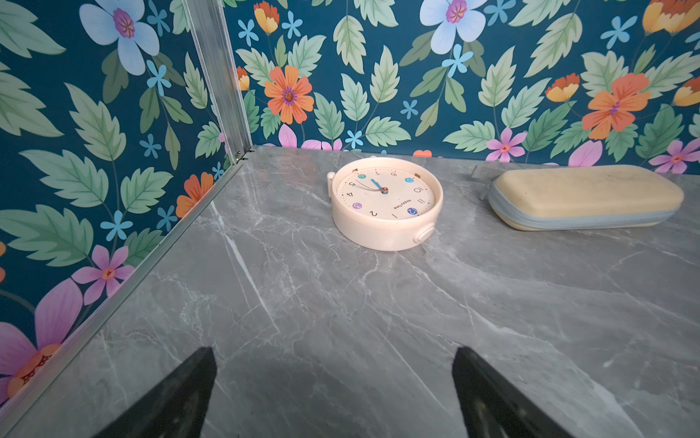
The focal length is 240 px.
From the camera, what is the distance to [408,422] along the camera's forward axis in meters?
0.156

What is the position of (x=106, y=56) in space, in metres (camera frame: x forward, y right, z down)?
(0.256, -0.242, -0.161)

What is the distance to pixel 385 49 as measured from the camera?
363 mm

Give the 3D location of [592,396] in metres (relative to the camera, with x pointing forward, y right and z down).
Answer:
(0.166, 0.174, 0.111)

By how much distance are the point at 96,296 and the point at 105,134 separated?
16.4 cm

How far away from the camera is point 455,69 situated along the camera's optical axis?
0.365 meters

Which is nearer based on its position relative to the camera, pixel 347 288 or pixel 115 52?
pixel 347 288

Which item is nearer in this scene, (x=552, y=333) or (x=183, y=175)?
(x=552, y=333)

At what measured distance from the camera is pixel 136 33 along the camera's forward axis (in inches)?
11.16

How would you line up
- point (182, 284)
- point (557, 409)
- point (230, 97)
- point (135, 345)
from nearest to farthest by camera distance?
point (557, 409)
point (135, 345)
point (182, 284)
point (230, 97)

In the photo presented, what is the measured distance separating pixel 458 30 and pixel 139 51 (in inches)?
16.15

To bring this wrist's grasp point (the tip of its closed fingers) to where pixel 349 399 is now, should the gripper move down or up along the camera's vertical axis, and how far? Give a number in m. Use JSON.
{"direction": "down", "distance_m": 0.063}

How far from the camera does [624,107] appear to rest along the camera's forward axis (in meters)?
0.359

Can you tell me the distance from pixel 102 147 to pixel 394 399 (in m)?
0.358

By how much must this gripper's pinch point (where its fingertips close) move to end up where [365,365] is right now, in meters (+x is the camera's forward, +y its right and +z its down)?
(0.088, 0.022, 0.050)

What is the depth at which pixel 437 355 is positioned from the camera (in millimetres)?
186

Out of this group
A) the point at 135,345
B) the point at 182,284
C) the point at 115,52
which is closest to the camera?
the point at 135,345

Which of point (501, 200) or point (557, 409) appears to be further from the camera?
point (501, 200)

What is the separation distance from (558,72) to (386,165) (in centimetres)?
28.3

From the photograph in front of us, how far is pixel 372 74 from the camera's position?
38.4 cm

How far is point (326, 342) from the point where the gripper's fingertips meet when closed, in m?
0.108

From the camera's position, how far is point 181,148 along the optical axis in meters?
0.359

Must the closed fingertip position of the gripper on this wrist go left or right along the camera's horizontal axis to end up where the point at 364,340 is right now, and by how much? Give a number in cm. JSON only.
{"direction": "right", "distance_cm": 2.2}

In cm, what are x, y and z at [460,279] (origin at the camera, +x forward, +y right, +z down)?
(23.6, 11.9, 5.3)

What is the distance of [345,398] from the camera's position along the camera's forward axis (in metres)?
0.167

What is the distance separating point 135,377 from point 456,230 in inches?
12.65

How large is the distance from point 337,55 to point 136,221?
1.158 ft
